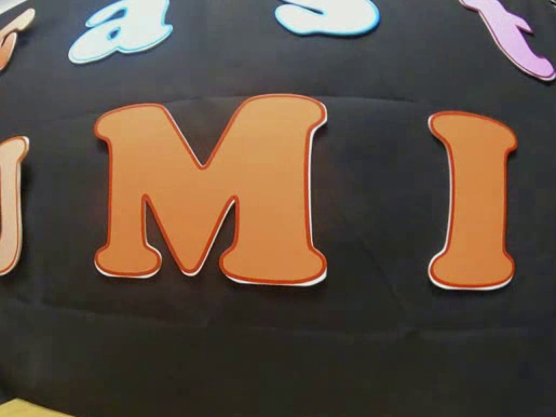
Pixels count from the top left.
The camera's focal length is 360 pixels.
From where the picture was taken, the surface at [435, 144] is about 48 cm away.
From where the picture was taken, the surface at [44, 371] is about 49 cm away.
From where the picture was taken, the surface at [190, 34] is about 54 cm away.
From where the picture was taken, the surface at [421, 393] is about 45 cm away.
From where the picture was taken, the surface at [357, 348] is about 46 cm away.
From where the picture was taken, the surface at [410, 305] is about 45 cm away.
